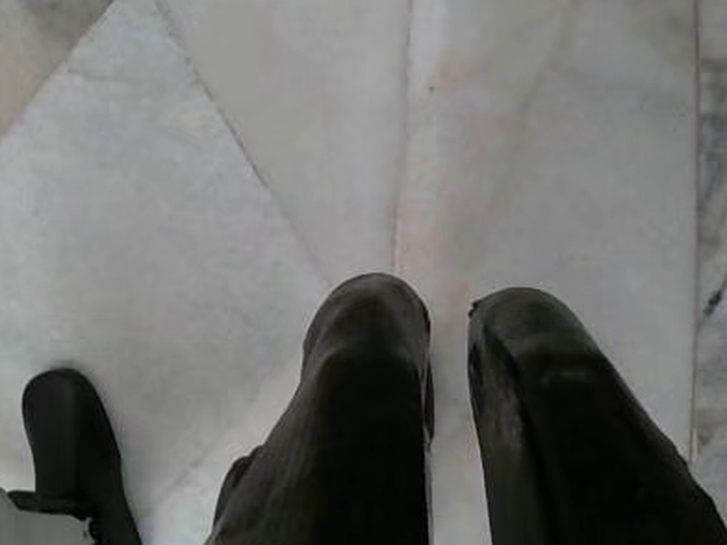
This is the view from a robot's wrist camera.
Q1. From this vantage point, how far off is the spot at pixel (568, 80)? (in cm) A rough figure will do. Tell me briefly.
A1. I'd estimate 63 centimetres.

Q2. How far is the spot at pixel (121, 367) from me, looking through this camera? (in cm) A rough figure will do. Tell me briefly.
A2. The camera is 68 centimetres from the spot at pixel (121, 367).

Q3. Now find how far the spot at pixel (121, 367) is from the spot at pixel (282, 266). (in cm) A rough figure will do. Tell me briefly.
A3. Approximately 17 centimetres.

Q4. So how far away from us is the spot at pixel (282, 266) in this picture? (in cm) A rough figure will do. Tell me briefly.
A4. Looks like 66 centimetres.

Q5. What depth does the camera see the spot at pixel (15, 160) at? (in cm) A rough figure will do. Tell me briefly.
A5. Maybe 68 centimetres.

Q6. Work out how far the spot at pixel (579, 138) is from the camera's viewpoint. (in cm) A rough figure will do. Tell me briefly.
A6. I'd say 63 centimetres.

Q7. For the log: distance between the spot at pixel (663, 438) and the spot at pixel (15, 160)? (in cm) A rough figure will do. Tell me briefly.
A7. Somewhere around 71 centimetres.

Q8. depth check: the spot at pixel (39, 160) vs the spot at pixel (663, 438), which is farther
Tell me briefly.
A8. I'd go with the spot at pixel (39, 160).

